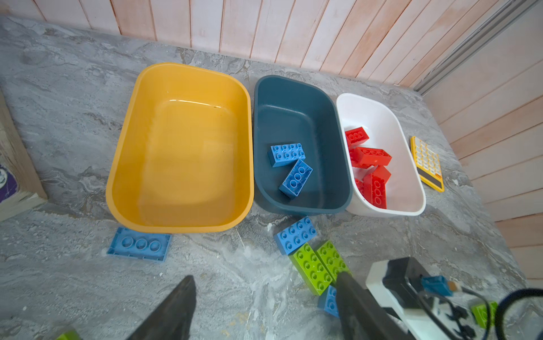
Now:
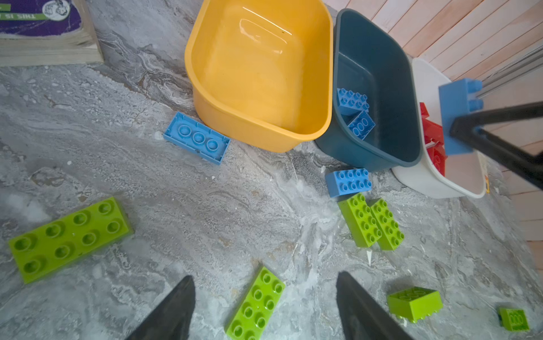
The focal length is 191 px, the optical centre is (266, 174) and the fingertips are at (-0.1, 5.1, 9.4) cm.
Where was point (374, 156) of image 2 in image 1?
[306, 212]
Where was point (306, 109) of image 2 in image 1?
[239, 182]
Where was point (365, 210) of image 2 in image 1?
[312, 259]
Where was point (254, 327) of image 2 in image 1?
out of view
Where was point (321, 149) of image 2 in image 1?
[265, 209]
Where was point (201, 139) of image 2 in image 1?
[144, 243]
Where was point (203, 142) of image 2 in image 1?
[146, 246]
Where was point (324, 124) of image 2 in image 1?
[246, 206]
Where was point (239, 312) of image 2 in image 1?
out of view
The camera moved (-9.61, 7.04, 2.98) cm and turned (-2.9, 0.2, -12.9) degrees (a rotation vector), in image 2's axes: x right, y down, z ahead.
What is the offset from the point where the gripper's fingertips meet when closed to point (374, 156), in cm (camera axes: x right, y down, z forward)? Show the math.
In image 1: (306, 212)
Lens distortion: small
Without the rotation = (306, 212) rotated by (2.9, -0.2, 12.9) degrees = (297, 210)
Shift in x = 297 - 374 = -77 px
Pixels from centre = 297 - 266 = 31 px
Depth = (focal length * move right - pixels from centre * move ahead) / shift = (191 * (-9.61) - 31 * 2.98) / (-77) = (-1835.51 - 92.38) / (-77) = -1927.89 / (-77) = 25.0 cm
Right of the camera ≈ 14.2 cm
Down from the camera ≈ -2.2 cm
From the fingertips = (right, down, depth) - fingertips = (14.2, -2.2, 25.0) - (-0.1, 5.1, 9.4) = (14.3, -7.3, 15.6) cm
Between the fingers? no
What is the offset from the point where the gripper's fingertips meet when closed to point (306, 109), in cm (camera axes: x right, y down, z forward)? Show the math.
In image 1: (239, 182)
Lens distortion: small
Without the rotation = (239, 182) rotated by (2.9, -0.2, 12.9) degrees = (238, 166)
Shift in x = 238 - 306 = -68 px
Pixels from centre = 238 - 266 = -28 px
Depth = (focal length * move right - pixels from centre * move ahead) / shift = (191 * (-9.61) - (-28) * 2.98) / (-68) = (-1835.51 - (-83.44)) / (-68) = -1752.07 / (-68) = 25.8 cm
Right of the camera ≈ 5.5 cm
Down from the camera ≈ -8.4 cm
From the fingertips = (right, down, depth) - fingertips = (5.5, -8.4, 25.8) - (-0.1, 5.1, 9.4) = (5.6, -13.5, 16.4) cm
Between the fingers? no
